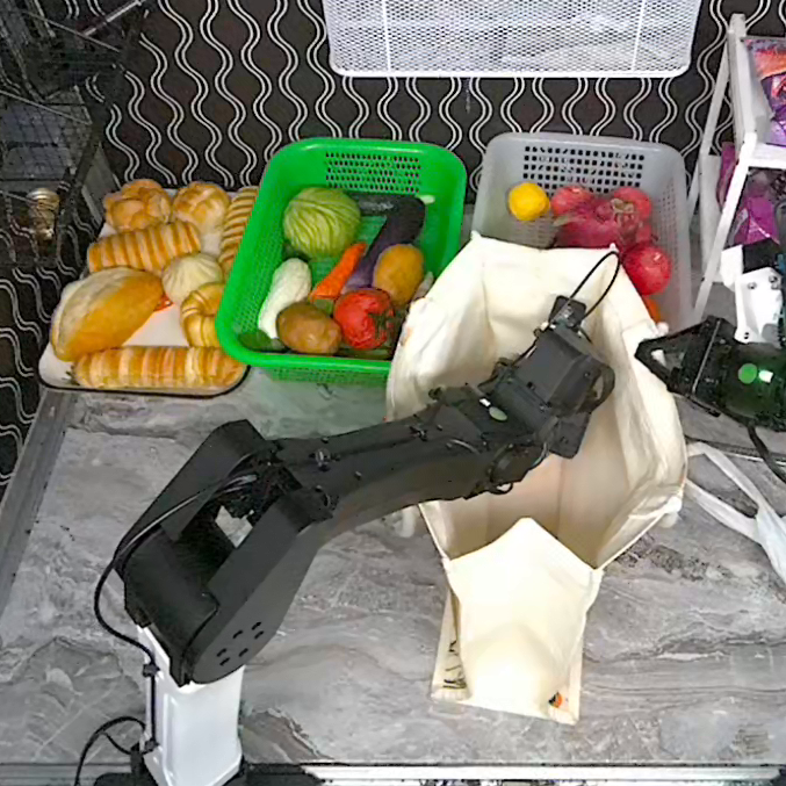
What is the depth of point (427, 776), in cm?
78.8
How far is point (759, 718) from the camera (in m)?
0.818
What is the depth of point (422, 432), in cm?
61.8
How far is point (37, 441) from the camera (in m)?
1.056
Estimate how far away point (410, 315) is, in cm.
76.5
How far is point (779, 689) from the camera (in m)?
0.835
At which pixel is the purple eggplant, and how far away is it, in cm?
(403, 213), 117.5 cm
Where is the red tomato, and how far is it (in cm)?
(355, 308), 103.4 cm
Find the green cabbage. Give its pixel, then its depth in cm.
(317, 221), 110.0 cm
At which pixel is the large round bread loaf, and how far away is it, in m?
(92, 310), 1.044 m
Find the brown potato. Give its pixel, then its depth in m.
(303, 327), 1.005 m
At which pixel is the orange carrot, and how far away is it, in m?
(326, 289), 1.089 m
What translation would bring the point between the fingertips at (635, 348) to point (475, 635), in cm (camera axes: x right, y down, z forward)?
-14.0, 24.7, -1.1
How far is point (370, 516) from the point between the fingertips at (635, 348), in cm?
29.5
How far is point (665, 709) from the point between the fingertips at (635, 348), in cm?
35.3
